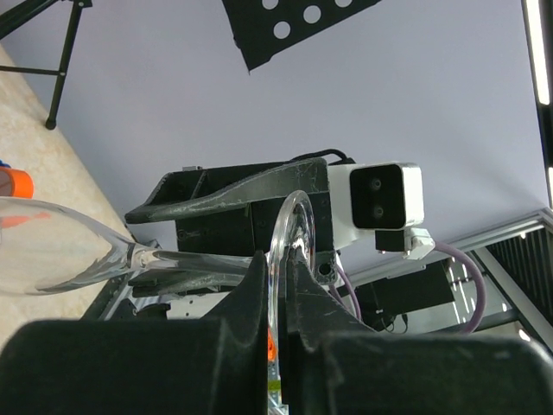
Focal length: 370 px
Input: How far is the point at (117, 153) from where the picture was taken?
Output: 0.869 m
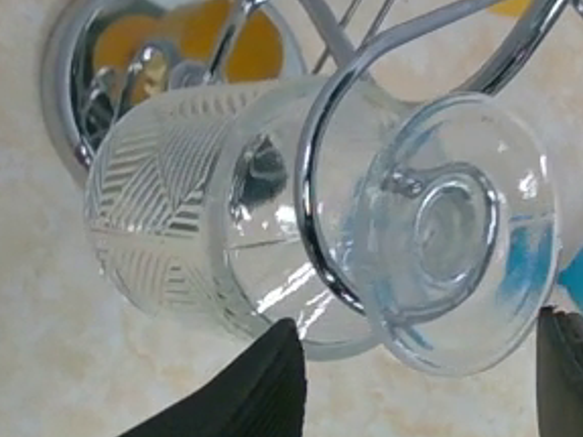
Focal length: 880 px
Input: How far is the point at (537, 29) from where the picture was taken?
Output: 0.240 m
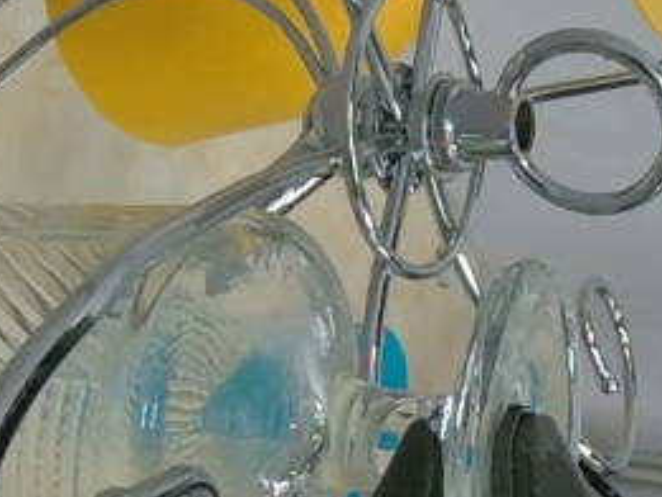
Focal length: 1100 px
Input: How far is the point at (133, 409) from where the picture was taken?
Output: 0.163 m
